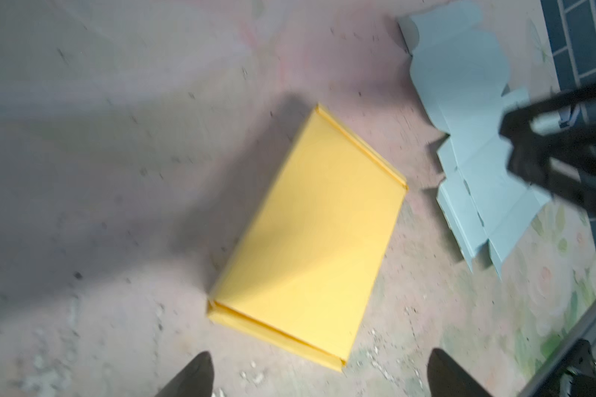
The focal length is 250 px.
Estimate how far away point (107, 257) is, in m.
0.16
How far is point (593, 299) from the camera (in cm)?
47.6
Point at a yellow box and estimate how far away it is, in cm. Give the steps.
Location: (292, 290)
Edge pixels: (272, 343), (356, 135)
Apparent size = √((356 − 272)² + (343 − 135)²) = 224 px
Physical size ≈ 15.5 cm
Distance from the camera = focal length × physical size ÷ apparent size = 250 × 15.5 ÷ 224 = 17.3 cm
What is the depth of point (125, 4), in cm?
17.7
